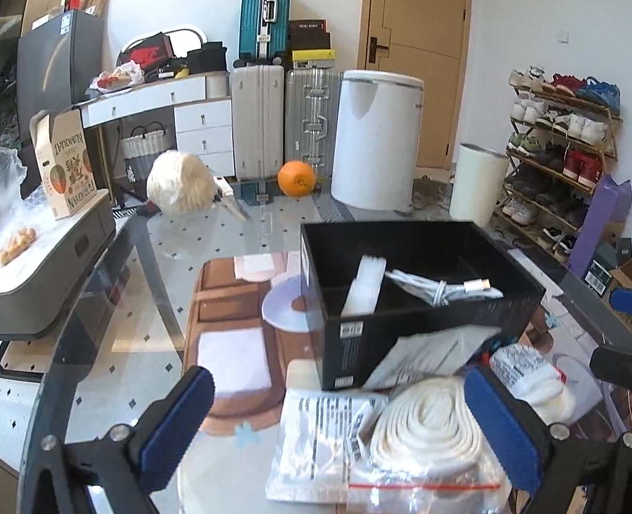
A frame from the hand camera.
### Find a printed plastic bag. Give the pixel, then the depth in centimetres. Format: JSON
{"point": [318, 439], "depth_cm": 16.4}

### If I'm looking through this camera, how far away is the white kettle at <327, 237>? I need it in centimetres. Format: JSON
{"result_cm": null}

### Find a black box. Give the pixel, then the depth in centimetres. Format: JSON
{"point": [342, 346], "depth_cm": 17.0}

